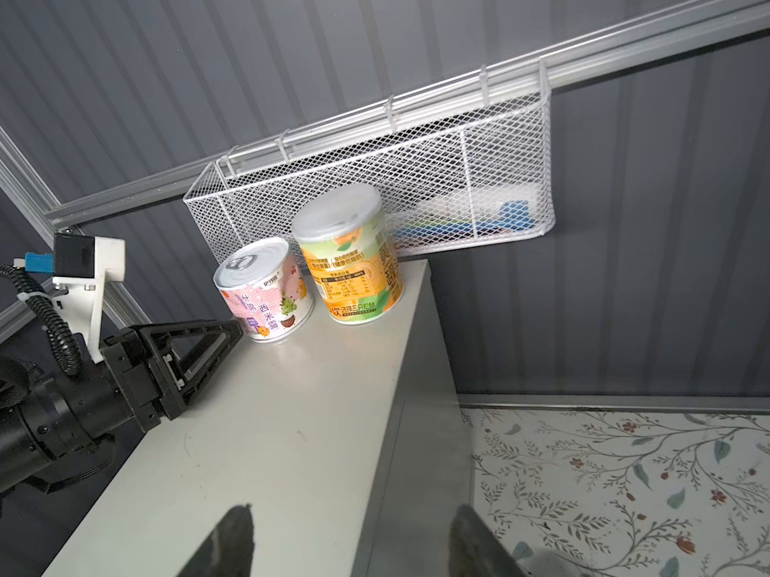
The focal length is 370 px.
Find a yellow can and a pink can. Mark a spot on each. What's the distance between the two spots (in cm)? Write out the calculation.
Yellow can: pixel (339, 227), depth ≈ 27.5 cm
Pink can: pixel (258, 279), depth ≈ 31.5 cm
Gap in the image plane ≈ 7.7 cm
Depth gap = 31.5 - 27.5 = 4.0 cm
Straight-line distance = √(gap in the image plane² + depth gap²) = √(7.7² + 4.0²) = 8.7 cm
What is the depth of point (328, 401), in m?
0.268
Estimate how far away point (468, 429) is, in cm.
61.1
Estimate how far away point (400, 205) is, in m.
0.357
